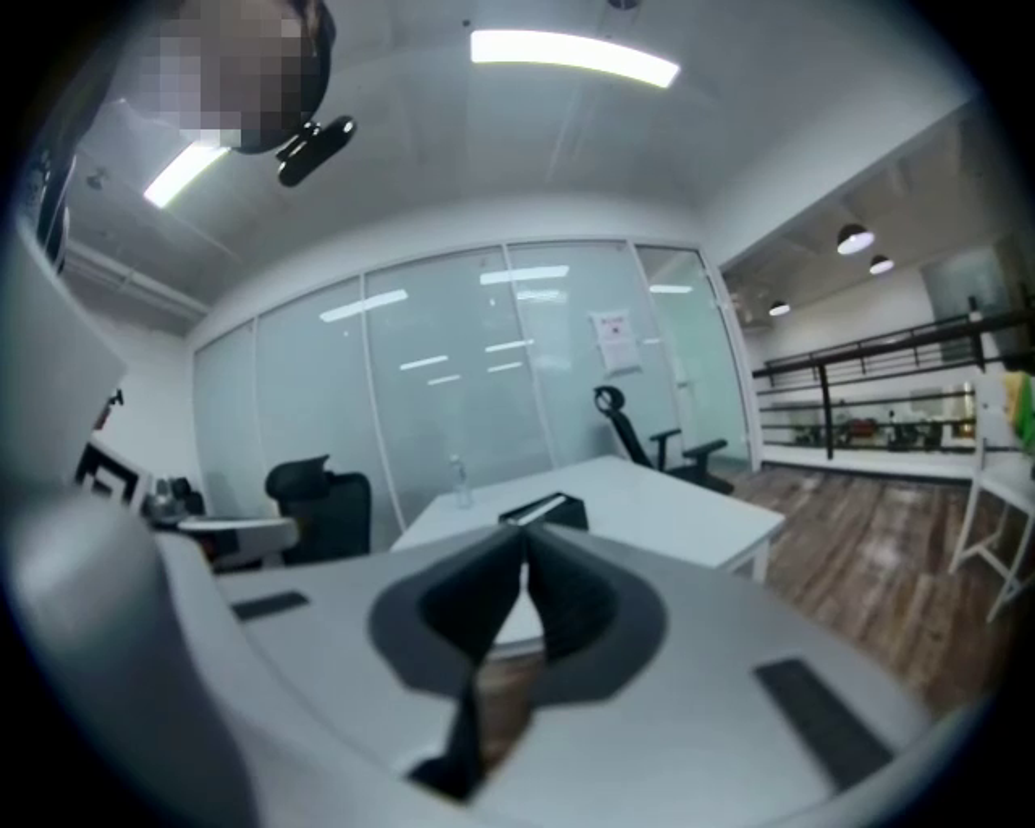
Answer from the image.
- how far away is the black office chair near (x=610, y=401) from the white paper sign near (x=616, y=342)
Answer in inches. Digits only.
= 23.6
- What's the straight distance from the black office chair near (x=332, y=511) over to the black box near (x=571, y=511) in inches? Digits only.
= 35.5
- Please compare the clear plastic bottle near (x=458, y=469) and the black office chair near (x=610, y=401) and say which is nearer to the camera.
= clear plastic bottle
